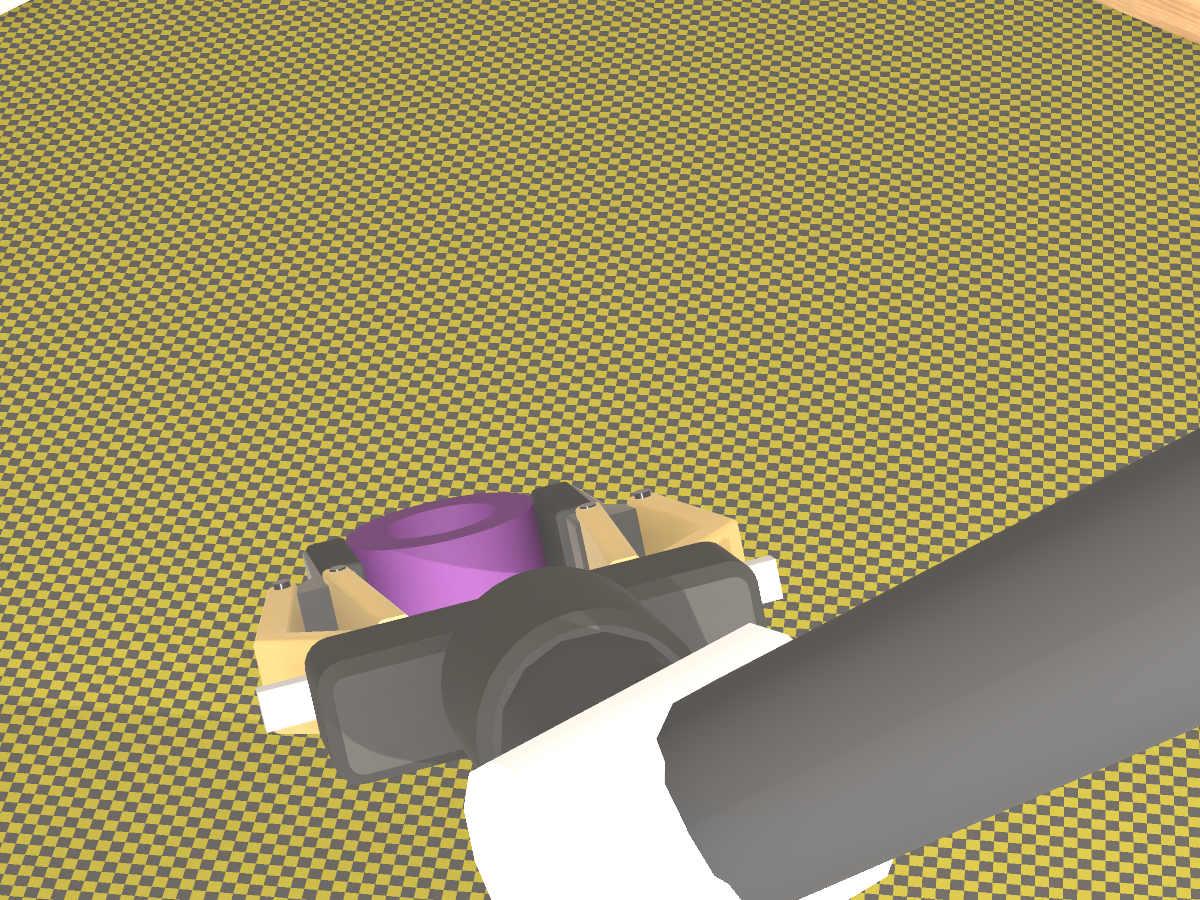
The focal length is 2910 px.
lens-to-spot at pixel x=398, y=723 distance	2.2 feet
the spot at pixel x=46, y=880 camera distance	7.6 feet
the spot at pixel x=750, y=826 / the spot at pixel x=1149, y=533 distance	0.3 feet
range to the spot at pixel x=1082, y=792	7.8 feet
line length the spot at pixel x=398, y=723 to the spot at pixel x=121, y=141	8.4 feet
